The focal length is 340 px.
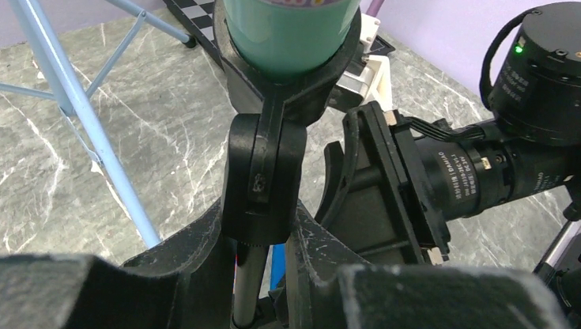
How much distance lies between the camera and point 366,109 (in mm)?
191

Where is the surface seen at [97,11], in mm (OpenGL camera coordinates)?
(-325, 258, -554)

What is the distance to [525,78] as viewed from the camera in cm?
17.7

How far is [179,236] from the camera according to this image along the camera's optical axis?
9.3 cm

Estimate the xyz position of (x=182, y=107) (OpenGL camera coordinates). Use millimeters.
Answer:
(-156, 81, -483)

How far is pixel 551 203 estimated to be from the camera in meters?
0.499

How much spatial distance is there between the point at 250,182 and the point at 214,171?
13.59 inches

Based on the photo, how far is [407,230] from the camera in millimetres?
179

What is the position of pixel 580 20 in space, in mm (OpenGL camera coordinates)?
(141, 70, -169)

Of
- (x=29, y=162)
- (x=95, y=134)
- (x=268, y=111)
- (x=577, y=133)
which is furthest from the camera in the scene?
(x=29, y=162)

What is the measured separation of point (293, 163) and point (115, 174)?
0.242m

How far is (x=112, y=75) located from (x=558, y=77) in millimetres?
525

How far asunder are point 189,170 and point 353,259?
0.370 m

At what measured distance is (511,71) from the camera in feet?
0.606

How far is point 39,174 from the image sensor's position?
1.255 ft

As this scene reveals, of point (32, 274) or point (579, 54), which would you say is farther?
point (579, 54)

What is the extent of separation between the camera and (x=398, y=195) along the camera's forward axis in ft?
0.598

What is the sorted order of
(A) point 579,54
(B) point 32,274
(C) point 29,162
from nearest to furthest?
1. (B) point 32,274
2. (A) point 579,54
3. (C) point 29,162

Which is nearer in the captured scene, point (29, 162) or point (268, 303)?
point (268, 303)

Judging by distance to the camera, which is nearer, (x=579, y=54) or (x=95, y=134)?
(x=579, y=54)

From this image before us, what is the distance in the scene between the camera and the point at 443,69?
0.693 metres

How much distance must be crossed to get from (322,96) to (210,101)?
42.3 cm

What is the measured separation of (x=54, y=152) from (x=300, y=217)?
41.4 cm
